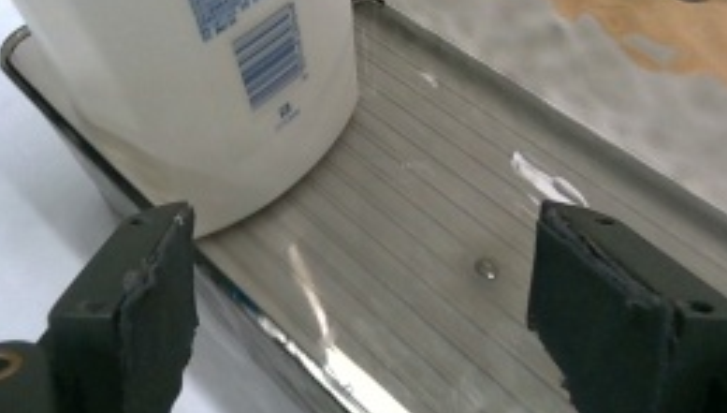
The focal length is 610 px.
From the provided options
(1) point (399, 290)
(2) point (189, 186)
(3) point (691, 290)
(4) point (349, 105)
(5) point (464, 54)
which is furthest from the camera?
(5) point (464, 54)

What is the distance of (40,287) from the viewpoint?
0.210 metres

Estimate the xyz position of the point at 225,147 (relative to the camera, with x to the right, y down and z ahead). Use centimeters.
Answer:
(-4.1, -1.8, 18.1)

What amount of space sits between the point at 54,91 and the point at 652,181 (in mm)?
200

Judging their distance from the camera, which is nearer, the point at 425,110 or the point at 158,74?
the point at 158,74

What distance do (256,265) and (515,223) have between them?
92 millimetres

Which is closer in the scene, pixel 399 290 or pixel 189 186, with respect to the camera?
pixel 189 186

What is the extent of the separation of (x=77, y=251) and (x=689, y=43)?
214 mm

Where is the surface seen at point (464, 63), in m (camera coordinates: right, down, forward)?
(0.041, -0.059, 0.257)

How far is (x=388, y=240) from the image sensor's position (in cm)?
21.6

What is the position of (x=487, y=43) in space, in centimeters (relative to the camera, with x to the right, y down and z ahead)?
(4.9, -6.5, 25.0)

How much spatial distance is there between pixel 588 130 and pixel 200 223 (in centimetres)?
14.8

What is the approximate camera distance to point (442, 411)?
0.186 m

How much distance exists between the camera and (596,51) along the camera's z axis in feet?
0.703

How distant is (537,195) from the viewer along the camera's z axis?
225 mm

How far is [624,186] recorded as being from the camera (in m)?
0.226

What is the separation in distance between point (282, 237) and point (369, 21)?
0.368ft

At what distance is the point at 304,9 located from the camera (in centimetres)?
17.1

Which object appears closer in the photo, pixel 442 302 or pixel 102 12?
pixel 102 12

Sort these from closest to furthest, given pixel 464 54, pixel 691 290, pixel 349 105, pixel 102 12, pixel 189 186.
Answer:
pixel 691 290 < pixel 102 12 < pixel 189 186 < pixel 349 105 < pixel 464 54

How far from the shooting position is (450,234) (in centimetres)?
21.7

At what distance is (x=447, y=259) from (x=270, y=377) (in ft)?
0.233

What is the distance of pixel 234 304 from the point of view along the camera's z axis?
129mm
